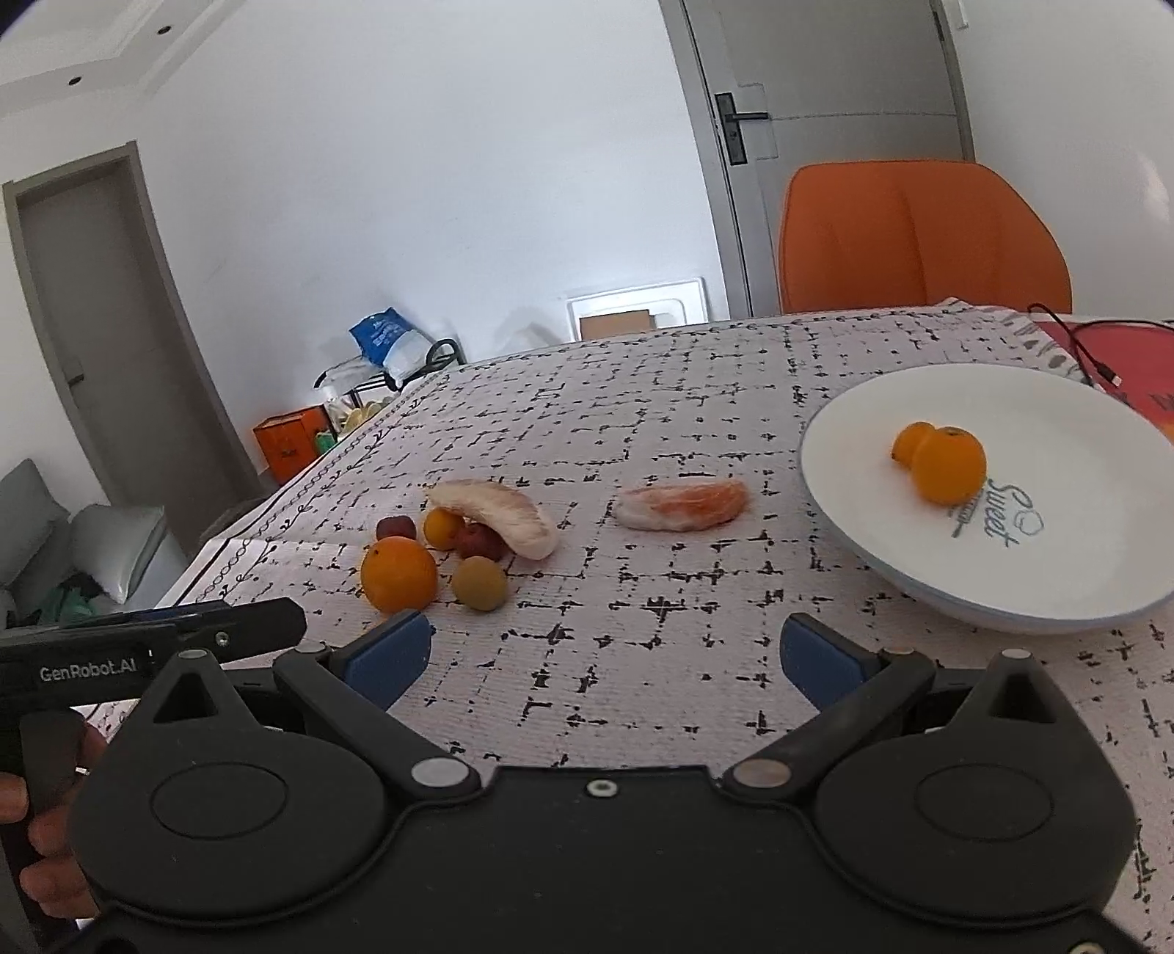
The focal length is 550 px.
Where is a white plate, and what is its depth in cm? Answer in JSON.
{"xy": [1064, 558], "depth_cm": 17.2}
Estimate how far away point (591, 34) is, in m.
1.27
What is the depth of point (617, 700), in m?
0.19
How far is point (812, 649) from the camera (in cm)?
10.7
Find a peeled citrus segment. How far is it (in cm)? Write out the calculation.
Position in the image: (683, 504)
Edges: (613, 510), (750, 500)
Size in the image = √((750 − 613)² + (510 − 500)²) = 137 px
Real size ≈ 7.0 cm
Distance = focal length × real size / size in the image = 550 × 7.0 / 137 = 28.1 cm
